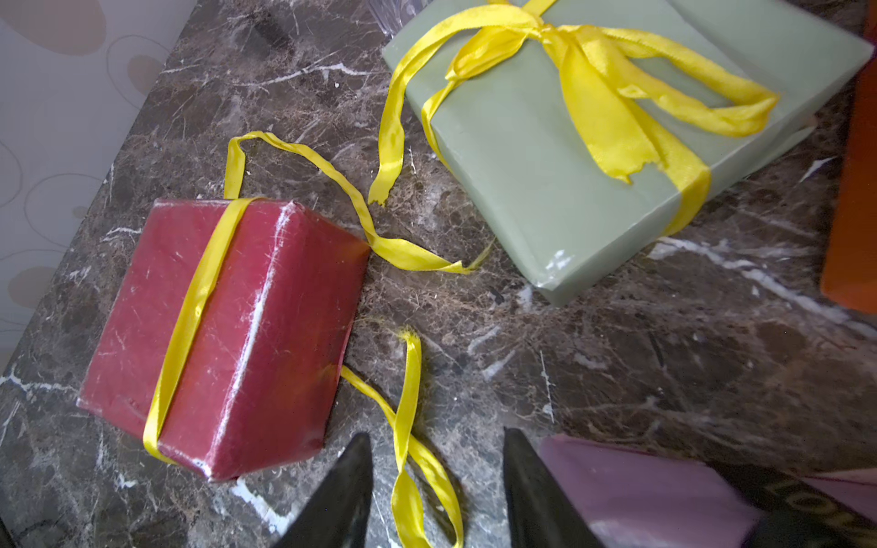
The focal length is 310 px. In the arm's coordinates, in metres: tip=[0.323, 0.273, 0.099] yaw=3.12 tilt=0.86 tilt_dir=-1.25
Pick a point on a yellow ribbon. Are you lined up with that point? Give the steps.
Yellow ribbon: pixel (626, 139)
Going straight down, the gripper lands at: (492, 420)
Offset right in the picture ≈ 0.070 m
Offset up in the picture ≈ 0.100 m
Picture right, in the arm's axes = (cos(yaw), sin(yaw)) = (cos(3.12), sin(3.12)) = (-1.000, 0.022)
Picture up, in the arm's axes = (-sin(yaw), cos(yaw)) = (-0.022, -1.000)
Move = offset right * picture right + offset up * picture up = 0.070 * (-1.000, 0.022) + 0.100 * (-0.022, -1.000) = (-0.072, -0.098) m
Goal = tip + move = (0.323, 0.273) + (-0.072, -0.098) = (0.251, 0.175) m
Length of the move = sqrt((-0.072)^2 + (-0.098)^2) = 0.122 m
Lined up (within 0.02 m)? 0.122 >= 0.02, so no
